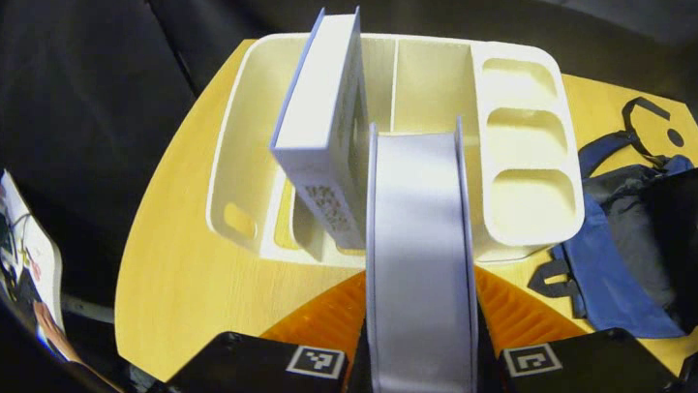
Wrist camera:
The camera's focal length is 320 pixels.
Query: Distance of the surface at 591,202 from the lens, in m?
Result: Roughly 0.315 meters from the viewpoint.
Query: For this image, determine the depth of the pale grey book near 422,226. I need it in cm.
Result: About 12.4 centimeters from the camera.
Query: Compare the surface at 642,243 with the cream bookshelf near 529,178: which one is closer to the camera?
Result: The closer one is the cream bookshelf near 529,178.
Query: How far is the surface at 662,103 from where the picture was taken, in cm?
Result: It's roughly 39.8 centimeters from the lens.
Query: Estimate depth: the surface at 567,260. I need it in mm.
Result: It's about 308 millimeters away.
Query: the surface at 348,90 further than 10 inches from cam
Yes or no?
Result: no
